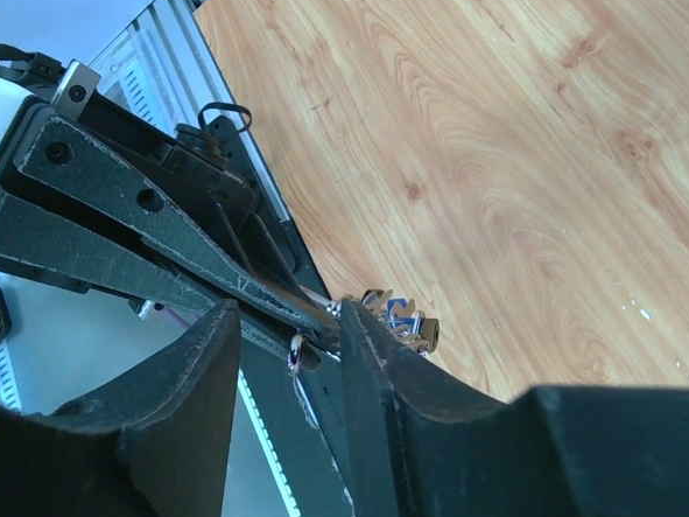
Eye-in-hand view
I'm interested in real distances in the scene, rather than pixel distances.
Prompt: How far is the spot at (566, 19) to the spot at (314, 121)?
Response: ~23.3 cm.

Prompt: I'm wondering how far the spot at (538, 253) is from the spot at (413, 120).
Response: ~16.0 cm.

Prompt: Quick check: how far is the spot at (40, 132) from the spot at (552, 100)?
Response: ~39.2 cm.

